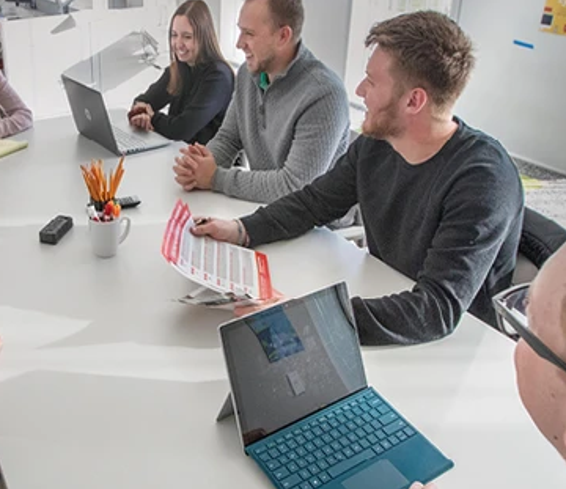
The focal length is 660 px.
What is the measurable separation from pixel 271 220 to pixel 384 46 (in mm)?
546

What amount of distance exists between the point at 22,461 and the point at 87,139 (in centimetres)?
186

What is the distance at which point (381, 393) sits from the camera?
1291 mm

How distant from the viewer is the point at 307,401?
3.85 ft

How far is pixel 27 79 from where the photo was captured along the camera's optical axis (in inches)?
146

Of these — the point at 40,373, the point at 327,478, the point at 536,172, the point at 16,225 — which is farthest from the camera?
the point at 536,172

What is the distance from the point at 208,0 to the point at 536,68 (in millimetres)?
3118

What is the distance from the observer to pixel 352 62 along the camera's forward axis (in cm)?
399

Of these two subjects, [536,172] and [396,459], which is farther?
[536,172]

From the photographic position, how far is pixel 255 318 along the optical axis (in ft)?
3.67

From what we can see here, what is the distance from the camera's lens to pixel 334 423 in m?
1.16

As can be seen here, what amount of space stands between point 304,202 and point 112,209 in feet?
1.80

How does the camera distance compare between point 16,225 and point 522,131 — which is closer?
point 16,225

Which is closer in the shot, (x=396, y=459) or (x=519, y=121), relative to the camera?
(x=396, y=459)

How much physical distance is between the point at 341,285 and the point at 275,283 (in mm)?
402

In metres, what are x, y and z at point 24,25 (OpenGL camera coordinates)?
(-1.50, 1.27, -3.63)

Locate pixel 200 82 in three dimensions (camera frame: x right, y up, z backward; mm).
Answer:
(-385, 747, -2989)

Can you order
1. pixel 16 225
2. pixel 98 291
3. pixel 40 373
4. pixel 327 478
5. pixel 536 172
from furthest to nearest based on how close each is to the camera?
pixel 536 172
pixel 16 225
pixel 98 291
pixel 40 373
pixel 327 478

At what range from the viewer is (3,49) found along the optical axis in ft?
11.8

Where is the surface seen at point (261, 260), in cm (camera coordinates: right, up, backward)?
(-6, -4, -167)

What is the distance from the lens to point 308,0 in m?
4.12

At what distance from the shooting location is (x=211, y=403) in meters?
1.23

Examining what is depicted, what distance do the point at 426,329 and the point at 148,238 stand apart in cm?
82
